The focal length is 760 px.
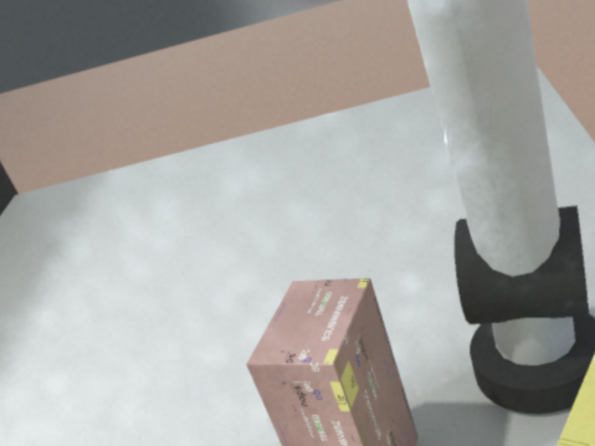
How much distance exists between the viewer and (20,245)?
118.0 centimetres

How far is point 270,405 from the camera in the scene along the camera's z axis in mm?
513

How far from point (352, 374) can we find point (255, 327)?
0.331 m

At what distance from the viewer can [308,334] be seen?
0.503 metres

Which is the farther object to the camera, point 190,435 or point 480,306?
point 190,435

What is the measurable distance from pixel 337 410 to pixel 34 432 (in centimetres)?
41.3

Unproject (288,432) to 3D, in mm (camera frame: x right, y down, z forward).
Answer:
(-6, 144, 523)

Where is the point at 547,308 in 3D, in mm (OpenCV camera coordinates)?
(186, 64, 555)

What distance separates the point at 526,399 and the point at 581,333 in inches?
2.97

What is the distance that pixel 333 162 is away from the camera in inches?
43.77

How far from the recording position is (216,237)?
101.7cm

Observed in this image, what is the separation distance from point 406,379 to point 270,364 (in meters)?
0.227

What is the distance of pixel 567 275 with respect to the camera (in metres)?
0.535

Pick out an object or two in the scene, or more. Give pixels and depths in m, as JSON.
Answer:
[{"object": "box", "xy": [337, 400], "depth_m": 0.488}]

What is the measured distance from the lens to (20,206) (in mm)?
1315

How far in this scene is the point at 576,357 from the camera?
1.934 feet
